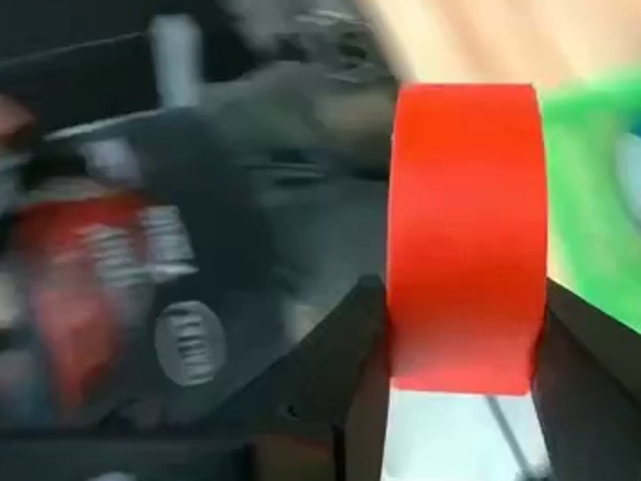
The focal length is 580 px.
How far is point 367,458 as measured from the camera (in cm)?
8.0

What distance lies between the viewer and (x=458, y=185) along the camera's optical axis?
0.088m

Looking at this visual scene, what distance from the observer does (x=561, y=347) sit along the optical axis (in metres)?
0.084

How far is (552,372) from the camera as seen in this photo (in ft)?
0.289

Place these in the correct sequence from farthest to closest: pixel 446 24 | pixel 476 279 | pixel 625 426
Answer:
pixel 446 24
pixel 476 279
pixel 625 426

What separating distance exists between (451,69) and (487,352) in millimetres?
338

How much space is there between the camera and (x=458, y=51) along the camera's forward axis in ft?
1.241

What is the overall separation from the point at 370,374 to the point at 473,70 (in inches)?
13.27

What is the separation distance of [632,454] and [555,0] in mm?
287

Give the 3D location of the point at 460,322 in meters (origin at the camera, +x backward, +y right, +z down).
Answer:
(-0.089, 0.022, 0.013)

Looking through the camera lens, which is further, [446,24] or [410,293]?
[446,24]

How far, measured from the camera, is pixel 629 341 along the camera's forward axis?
76 mm

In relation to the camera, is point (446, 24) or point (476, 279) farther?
point (446, 24)

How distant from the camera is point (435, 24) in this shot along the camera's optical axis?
15.38 inches

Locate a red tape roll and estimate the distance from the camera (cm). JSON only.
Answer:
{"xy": [464, 228], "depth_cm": 8.7}

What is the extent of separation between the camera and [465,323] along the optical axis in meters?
0.089

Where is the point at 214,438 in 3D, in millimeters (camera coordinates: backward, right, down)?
(-37, -6, 12)
